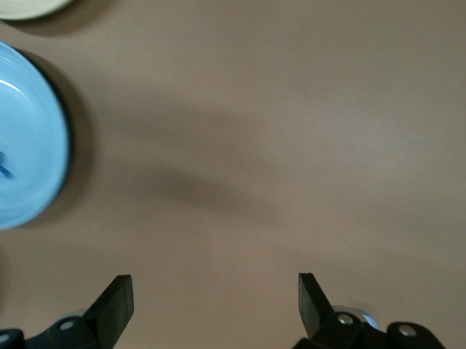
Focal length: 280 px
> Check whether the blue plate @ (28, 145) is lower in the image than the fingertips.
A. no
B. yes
A.
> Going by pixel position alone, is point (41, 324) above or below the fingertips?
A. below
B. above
A.
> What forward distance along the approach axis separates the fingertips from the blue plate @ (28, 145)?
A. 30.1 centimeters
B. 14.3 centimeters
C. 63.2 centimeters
B.
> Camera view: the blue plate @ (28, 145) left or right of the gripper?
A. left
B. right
A.
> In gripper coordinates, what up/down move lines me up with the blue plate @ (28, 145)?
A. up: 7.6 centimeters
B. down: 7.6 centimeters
A.
